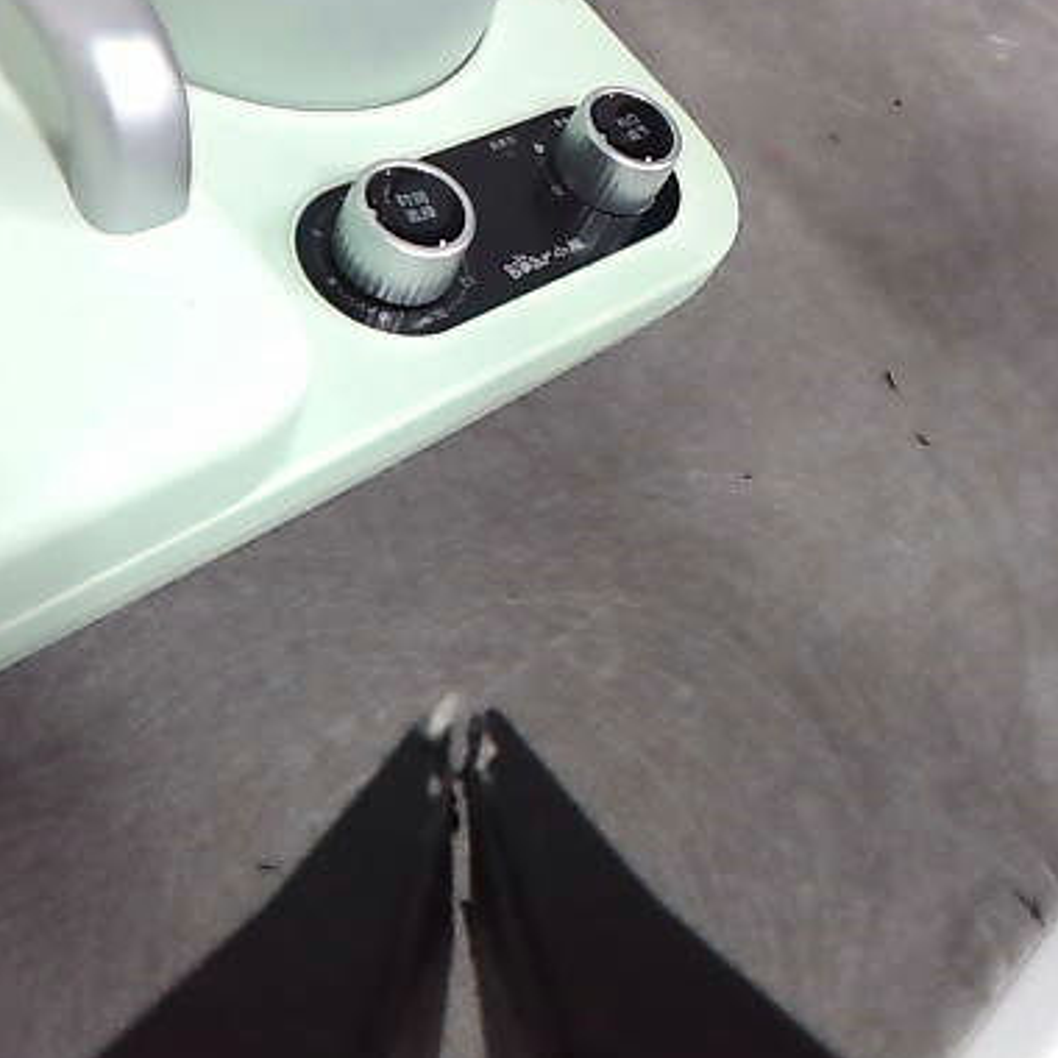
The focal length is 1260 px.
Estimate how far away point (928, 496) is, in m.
0.44
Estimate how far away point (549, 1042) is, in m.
0.07
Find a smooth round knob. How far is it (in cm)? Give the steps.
Pixel: (405, 226)
Opposite edges: (371, 296), (435, 169)
Span in the image = sqrt((435 - 371)**2 + (296 - 169)**2) = 142 px
Actual span ~ 3.7 cm
Depth = focal length * actual span / span in the image = 1260 * 3.7 / 142 = 32.8 cm
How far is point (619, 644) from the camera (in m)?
0.36
